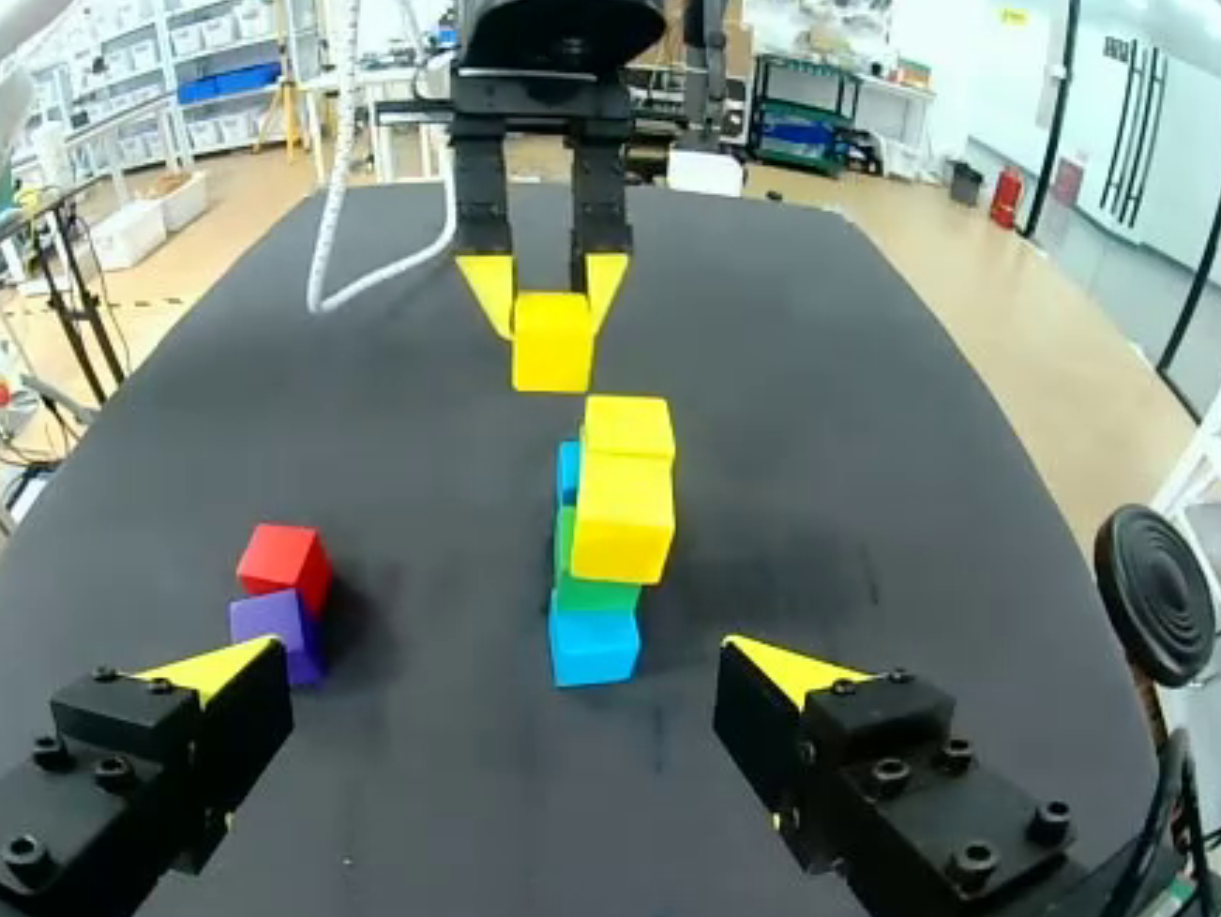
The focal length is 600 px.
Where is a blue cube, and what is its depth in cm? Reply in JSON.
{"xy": [592, 642], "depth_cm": 20.9}
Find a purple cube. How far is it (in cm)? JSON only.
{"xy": [271, 614], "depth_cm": 21.4}
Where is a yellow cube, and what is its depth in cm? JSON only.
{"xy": [623, 502], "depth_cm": 18.1}
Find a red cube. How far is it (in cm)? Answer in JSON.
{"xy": [285, 558], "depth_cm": 23.6}
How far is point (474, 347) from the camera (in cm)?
40.4
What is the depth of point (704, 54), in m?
1.999
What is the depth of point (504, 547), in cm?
27.9
